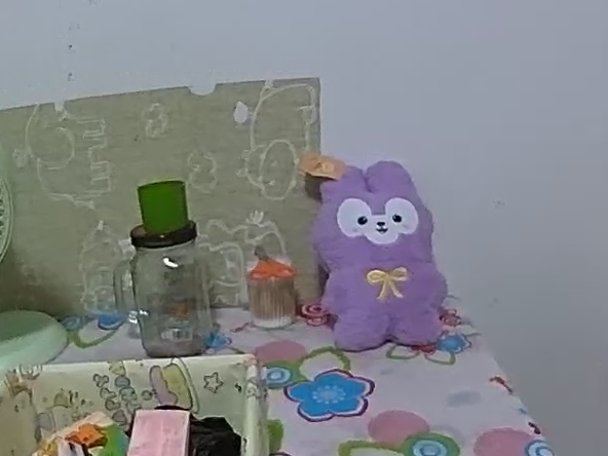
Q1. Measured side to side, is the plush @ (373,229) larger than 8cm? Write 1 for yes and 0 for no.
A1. 1

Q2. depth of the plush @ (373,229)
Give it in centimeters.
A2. 67.7

